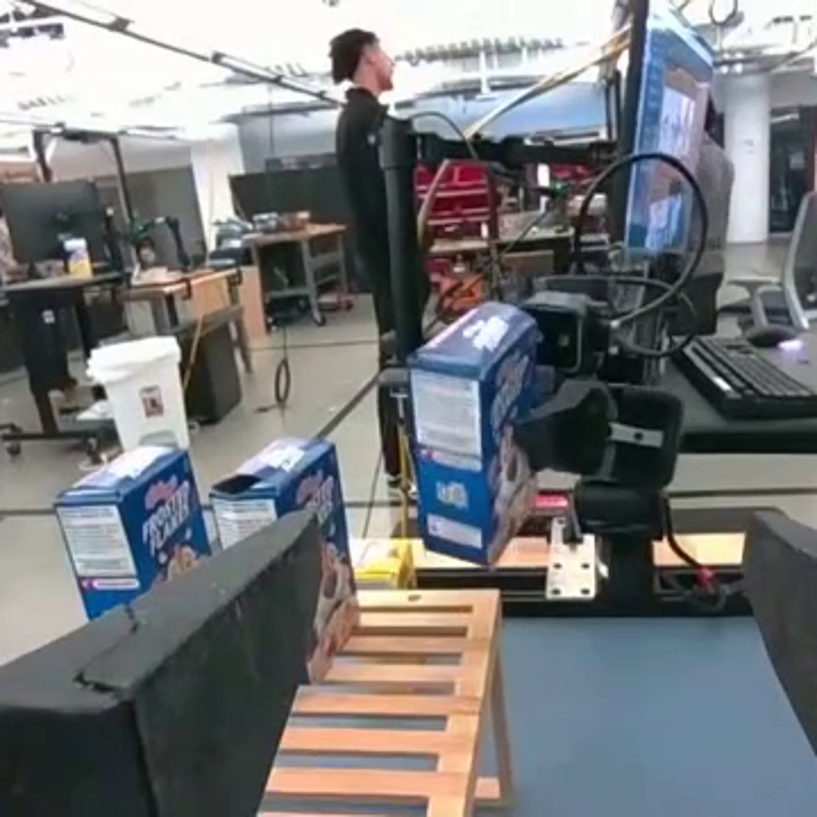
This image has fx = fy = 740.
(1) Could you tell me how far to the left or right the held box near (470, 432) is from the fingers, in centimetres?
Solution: 1.0 centimetres left
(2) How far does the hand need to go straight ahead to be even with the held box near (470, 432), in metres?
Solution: 0.270 metres
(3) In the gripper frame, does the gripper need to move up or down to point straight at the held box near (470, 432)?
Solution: down
